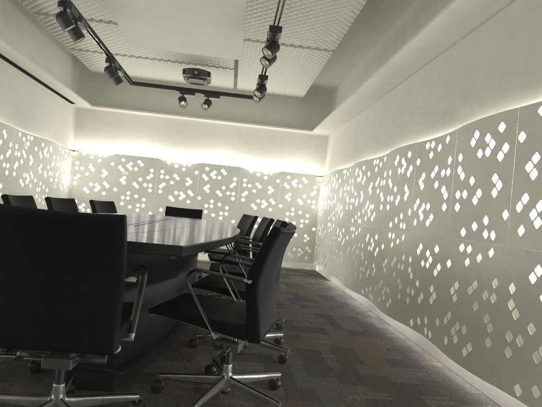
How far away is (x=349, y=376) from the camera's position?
7.98ft

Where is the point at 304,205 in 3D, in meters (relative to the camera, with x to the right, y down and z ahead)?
(0.49, 0.03, 6.92)

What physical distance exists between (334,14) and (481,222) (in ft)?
7.51

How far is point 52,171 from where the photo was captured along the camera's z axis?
19.6ft

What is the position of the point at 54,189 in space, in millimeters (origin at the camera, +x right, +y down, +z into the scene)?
(-2802, -182, 6082)

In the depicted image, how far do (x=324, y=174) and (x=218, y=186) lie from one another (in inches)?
63.2

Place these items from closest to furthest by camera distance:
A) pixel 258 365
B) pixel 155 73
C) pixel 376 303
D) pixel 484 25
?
pixel 258 365 < pixel 484 25 < pixel 376 303 < pixel 155 73

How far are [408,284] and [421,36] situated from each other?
1663 millimetres

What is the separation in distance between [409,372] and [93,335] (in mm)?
1813

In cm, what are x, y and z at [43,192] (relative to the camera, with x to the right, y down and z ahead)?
(-281, -14, 580)

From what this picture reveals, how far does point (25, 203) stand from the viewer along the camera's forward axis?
329cm

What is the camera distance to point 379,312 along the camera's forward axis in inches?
159

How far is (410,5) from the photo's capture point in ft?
13.1

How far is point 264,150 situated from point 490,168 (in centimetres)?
483

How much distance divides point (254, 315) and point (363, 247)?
2813mm

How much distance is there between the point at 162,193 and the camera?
6.73 metres

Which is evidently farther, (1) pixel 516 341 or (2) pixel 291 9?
(2) pixel 291 9

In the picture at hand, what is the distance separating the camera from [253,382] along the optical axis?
87.0 inches

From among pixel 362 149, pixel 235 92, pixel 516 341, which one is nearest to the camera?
pixel 516 341

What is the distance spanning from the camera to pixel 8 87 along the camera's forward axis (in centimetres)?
475

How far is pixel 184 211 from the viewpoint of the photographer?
5313 mm

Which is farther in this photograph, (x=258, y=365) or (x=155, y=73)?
(x=155, y=73)

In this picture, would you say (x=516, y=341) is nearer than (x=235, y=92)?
Yes
